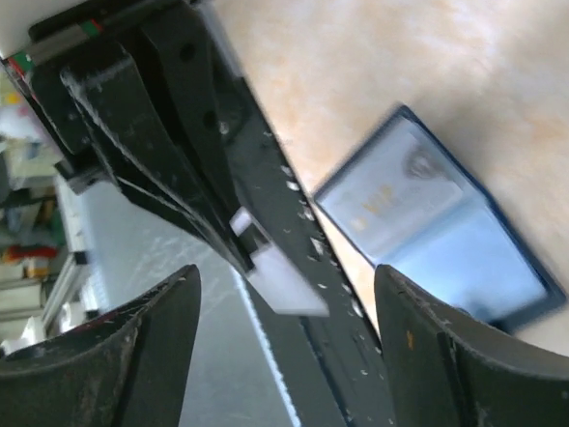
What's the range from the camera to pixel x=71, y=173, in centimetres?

about 20.0 cm

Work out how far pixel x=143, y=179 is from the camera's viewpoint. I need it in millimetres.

about 199 mm

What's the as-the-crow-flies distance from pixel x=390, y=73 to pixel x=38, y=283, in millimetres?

about 3646 mm

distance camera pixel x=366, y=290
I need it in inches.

about 13.0 in

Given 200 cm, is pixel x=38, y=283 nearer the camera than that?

no

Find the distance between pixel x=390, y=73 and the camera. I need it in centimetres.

about 31.2 cm

